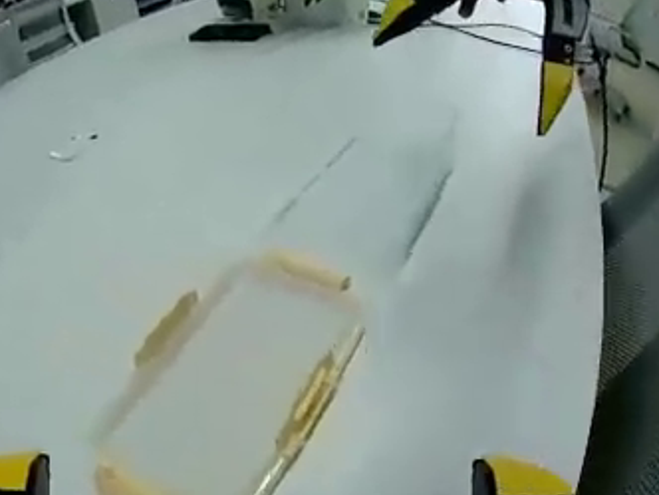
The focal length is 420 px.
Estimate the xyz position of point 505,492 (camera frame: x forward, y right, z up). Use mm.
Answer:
(89, 48, -61)

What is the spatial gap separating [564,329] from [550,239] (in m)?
0.10

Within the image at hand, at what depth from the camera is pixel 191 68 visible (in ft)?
2.11

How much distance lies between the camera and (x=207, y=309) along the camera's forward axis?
0.28 metres

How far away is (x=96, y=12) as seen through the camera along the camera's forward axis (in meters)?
2.60

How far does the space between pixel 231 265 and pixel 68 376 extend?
146 mm

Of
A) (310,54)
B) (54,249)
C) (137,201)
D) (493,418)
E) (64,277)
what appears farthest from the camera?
(310,54)

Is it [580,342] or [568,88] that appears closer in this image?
[568,88]

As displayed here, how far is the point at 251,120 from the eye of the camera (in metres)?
0.48

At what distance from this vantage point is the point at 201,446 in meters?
0.21

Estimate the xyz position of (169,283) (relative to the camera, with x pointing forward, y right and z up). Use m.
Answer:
(0.296, -0.119, -0.026)

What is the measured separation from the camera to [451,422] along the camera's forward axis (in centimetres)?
22.4

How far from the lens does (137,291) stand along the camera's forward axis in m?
0.29

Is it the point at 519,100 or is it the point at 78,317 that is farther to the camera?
the point at 519,100

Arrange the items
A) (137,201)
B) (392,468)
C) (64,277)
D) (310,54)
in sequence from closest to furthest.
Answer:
(392,468)
(64,277)
(137,201)
(310,54)

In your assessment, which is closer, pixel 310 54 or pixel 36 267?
pixel 36 267

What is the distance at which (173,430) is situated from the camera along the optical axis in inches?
8.41

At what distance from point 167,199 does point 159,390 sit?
19.8 centimetres

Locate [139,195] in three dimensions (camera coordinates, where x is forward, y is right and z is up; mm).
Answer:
(376, -182, 52)

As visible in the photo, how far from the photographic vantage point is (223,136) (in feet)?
1.50

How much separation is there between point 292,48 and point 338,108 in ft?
0.92

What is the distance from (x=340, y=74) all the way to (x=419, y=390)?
49.6 centimetres

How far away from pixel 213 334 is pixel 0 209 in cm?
32.9
